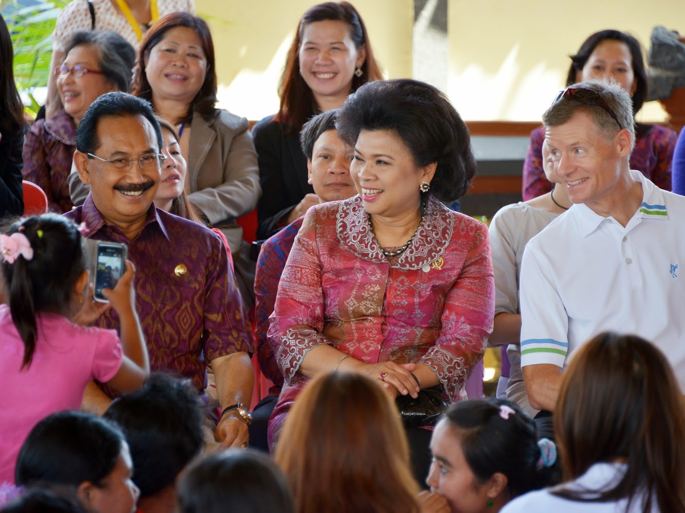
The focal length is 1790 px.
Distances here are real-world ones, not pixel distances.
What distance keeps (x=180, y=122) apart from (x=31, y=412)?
11.3 feet

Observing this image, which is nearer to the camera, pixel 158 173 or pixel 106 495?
pixel 106 495

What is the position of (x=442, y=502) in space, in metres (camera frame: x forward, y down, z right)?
(4.10, 0.56, 0.23)

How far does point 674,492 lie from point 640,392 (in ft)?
0.64

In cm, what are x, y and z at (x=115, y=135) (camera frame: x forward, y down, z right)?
(512, -35, -65)

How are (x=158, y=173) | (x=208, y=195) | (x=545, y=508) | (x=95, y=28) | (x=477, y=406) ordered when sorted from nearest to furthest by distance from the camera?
(x=545, y=508), (x=477, y=406), (x=158, y=173), (x=208, y=195), (x=95, y=28)

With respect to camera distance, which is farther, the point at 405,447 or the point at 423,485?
the point at 423,485

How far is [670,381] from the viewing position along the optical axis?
3407 millimetres

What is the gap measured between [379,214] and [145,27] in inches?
139

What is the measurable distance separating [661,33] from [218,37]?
3.58m

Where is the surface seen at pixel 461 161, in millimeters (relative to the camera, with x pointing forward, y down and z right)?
(5506, -291, 364)

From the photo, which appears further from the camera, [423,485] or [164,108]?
[164,108]

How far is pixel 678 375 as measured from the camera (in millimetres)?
5100

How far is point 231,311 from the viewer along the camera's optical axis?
208 inches

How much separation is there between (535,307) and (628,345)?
1.73m

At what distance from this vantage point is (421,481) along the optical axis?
470 cm

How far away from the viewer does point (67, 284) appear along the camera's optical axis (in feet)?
14.1

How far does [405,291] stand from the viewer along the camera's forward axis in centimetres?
522

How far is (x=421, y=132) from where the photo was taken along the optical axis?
5.30 meters

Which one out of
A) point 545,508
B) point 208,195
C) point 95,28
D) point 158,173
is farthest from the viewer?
point 95,28

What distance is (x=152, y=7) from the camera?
8536mm

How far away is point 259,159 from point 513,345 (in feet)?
6.60

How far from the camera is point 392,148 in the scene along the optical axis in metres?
5.30
